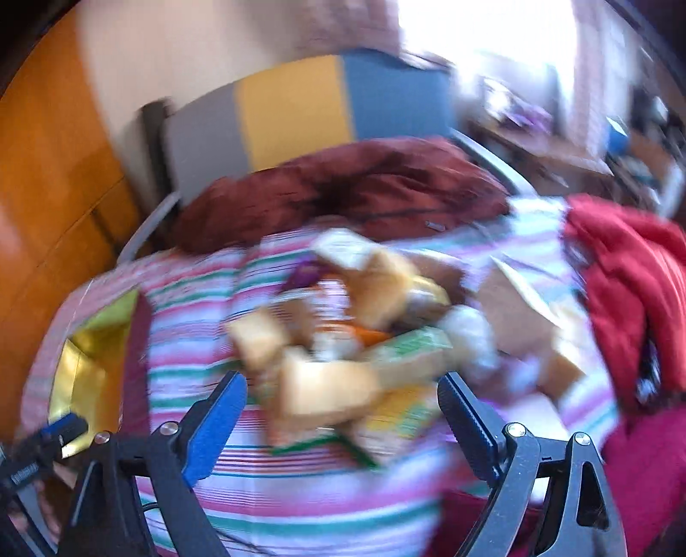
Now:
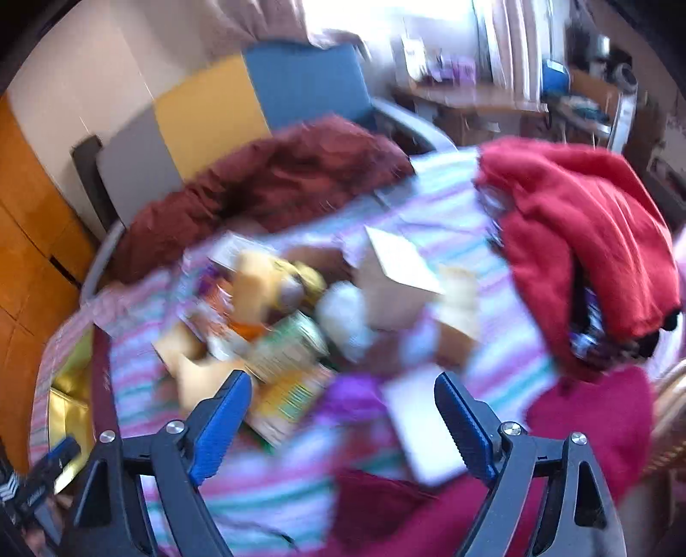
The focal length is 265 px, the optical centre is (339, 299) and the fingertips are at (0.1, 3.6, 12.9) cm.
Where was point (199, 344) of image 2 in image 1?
[291, 336]
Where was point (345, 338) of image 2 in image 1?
[473, 358]
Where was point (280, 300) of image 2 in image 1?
[407, 309]
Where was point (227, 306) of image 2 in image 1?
[339, 304]
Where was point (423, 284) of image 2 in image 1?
[551, 318]
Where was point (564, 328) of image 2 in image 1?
[634, 376]
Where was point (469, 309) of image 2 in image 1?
[580, 348]
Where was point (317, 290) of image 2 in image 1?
[439, 306]
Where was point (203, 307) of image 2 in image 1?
[305, 299]
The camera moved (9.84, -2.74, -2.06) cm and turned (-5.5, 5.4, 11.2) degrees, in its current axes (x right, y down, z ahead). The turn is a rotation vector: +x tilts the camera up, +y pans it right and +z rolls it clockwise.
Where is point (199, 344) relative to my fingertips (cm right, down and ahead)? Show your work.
Match in image 1: (291, 336)
Lens distortion: too large to triangulate
Depth ≈ 27.6 cm
Right of the camera ≈ -16.4 cm
Down from the camera ≈ 5.3 cm
Offset = (right, down, depth) − fingertips = (-16.4, 5.3, 27.6) − (0.1, 3.6, 12.9) = (-16.5, 1.7, 14.7) cm
Would closing now pinch that exact spot? no
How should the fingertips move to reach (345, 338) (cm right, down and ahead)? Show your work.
Match in image 1: (473, 358)
Lens distortion: too large to triangulate
Depth ≈ 24.2 cm
Right of the camera = (x − centre x) × depth / focal length = (345 − 339) × 24.2 / 265 = 0.5 cm
Down from the camera = (y − centre y) × depth / focal length = (338 − 299) × 24.2 / 265 = 3.6 cm
Offset = (right, down, depth) − fingertips = (0.5, 3.6, 24.2) − (0.1, 3.6, 12.9) = (0.4, 0.0, 11.3) cm
Would closing now pinch that exact spot? no
